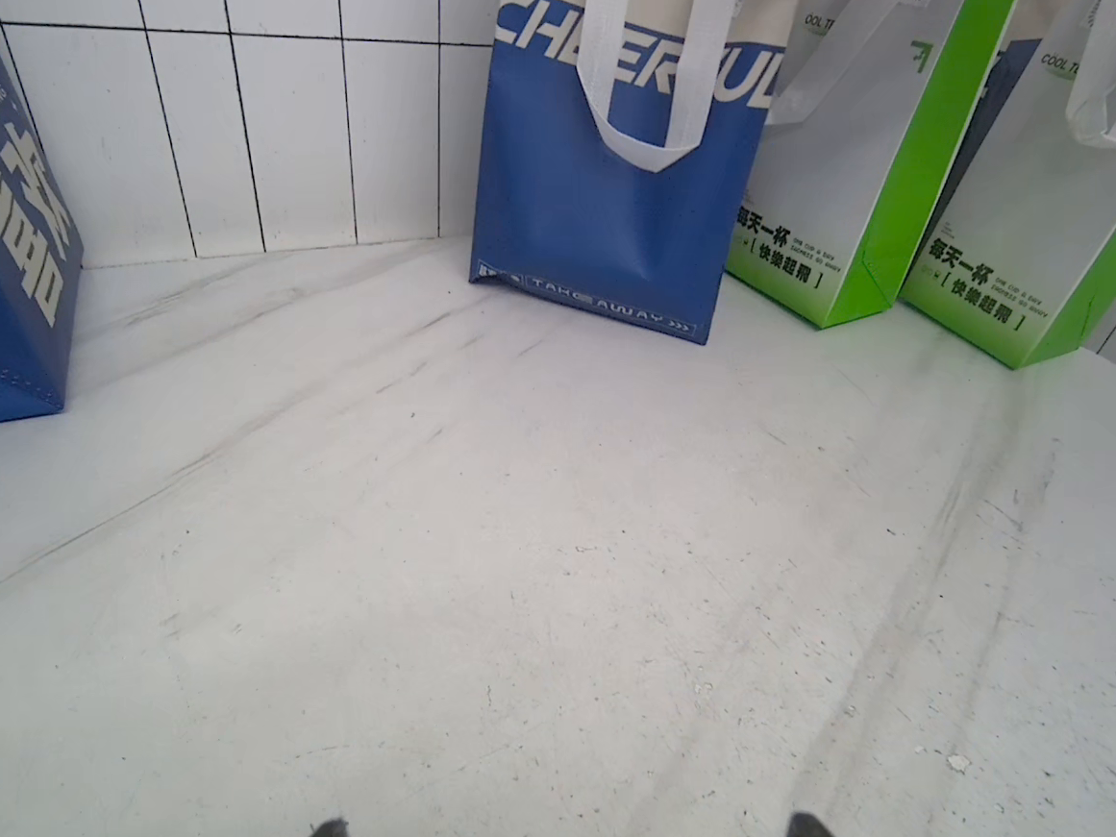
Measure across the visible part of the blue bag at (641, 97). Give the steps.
Real size: about 18.2 cm
Edges: (492, 57), (760, 130)
Apparent size = sqrt((760 - 492)^2 + (130 - 57)^2) = 278 px
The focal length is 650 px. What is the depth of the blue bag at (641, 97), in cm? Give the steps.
Depth = focal length * real size / apparent size = 650 * 18.2 / 278 = 42.6 cm
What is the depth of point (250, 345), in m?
0.391
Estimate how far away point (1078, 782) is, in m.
0.258
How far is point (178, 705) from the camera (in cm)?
22.9
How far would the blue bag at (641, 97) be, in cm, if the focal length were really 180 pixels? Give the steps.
Depth = focal length * real size / apparent size = 180 * 18.2 / 278 = 11.8 cm
